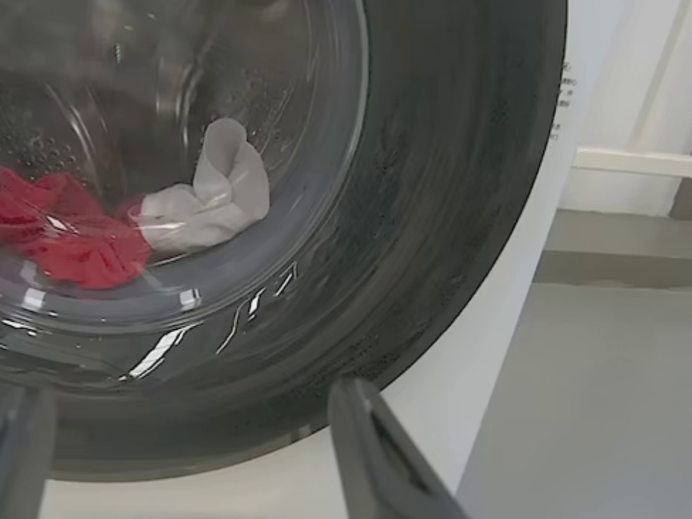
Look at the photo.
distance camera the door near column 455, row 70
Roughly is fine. 35 cm from the camera.
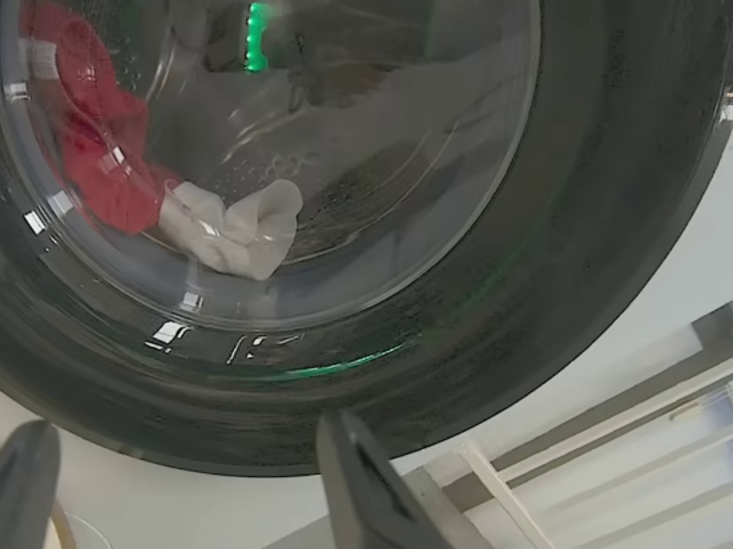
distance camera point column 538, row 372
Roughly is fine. 39 cm from the camera.
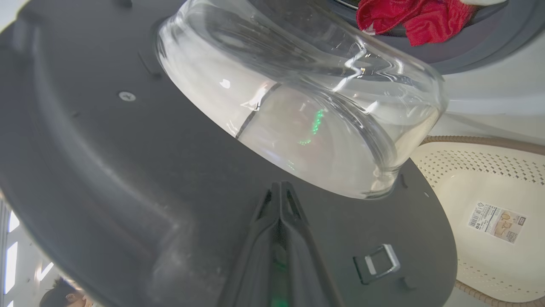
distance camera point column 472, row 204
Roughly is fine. 40 cm from the camera.
